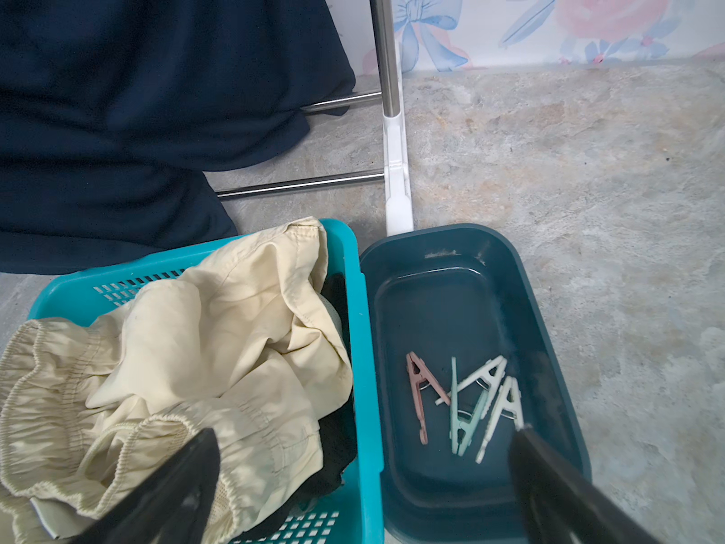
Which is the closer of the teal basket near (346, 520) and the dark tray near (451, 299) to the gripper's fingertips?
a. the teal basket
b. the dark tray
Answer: a
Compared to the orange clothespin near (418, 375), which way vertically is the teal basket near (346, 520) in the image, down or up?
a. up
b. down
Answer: b
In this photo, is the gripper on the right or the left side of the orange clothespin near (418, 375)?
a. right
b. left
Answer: b
